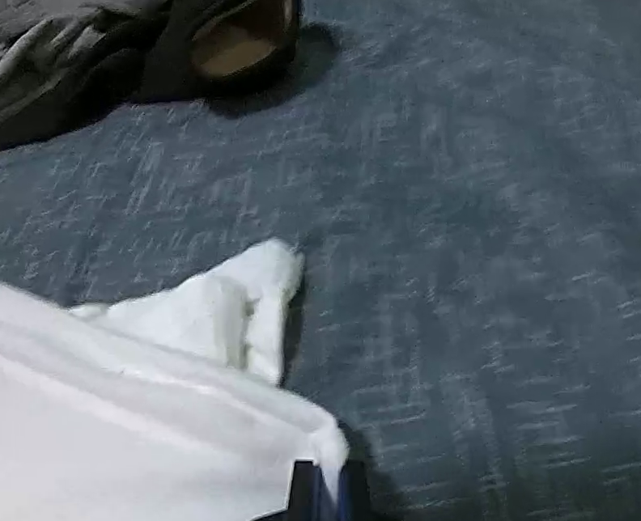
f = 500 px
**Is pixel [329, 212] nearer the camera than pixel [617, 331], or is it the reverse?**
pixel [617, 331]

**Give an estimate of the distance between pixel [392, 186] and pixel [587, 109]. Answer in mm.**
121

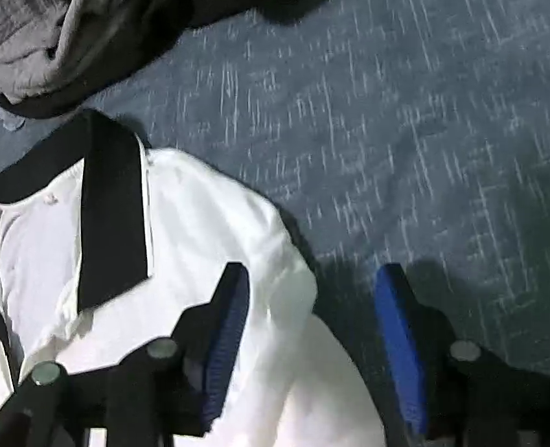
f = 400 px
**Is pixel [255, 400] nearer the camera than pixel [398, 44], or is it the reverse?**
pixel [255, 400]

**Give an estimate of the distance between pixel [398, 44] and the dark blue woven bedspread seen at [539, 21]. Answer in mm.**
68

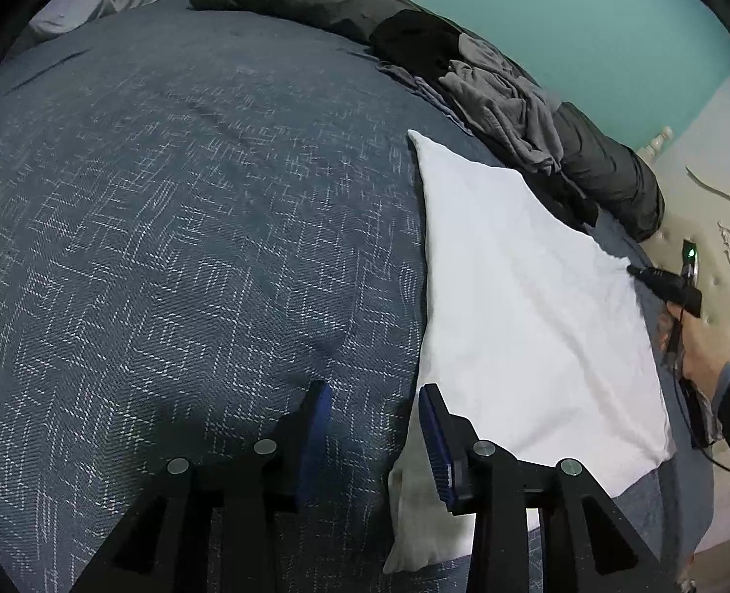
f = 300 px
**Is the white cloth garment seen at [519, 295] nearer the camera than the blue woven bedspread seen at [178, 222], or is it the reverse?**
blue woven bedspread

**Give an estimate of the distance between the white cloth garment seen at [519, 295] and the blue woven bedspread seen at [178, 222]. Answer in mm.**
218

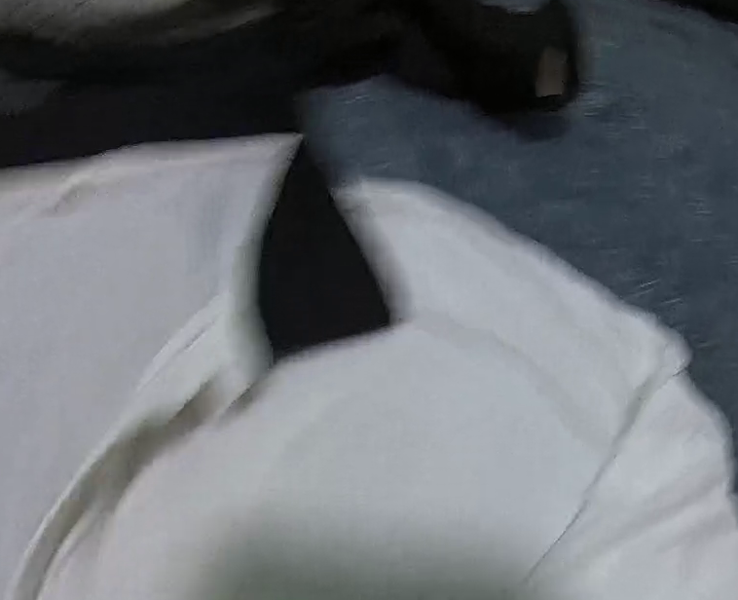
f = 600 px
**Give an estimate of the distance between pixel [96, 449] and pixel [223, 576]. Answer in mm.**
46

